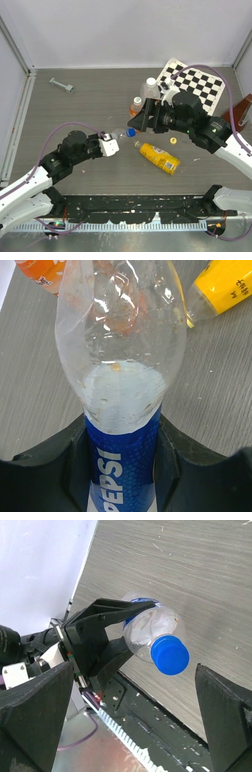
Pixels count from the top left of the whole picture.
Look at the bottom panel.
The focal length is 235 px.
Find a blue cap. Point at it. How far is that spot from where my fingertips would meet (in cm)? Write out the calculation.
Where the fingertips would meet: at (132, 669), depth ≈ 14.9 cm
Blue cap: at (170, 655), depth ≈ 19.4 cm
Ahead = object depth - fingertip depth = 19.4 - 14.9 = 4.5 cm
Right of the fingertips ≈ 3.0 cm
Down from the fingertips ≈ -0.6 cm
Total distance = sqrt(ahead^2 + right^2 + down^2) = sqrt(4.5^2 + 3.0^2 + (-0.6)^2) = 5.4 cm
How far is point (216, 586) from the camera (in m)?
0.420
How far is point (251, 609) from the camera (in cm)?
37.9
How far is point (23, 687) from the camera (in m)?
0.101
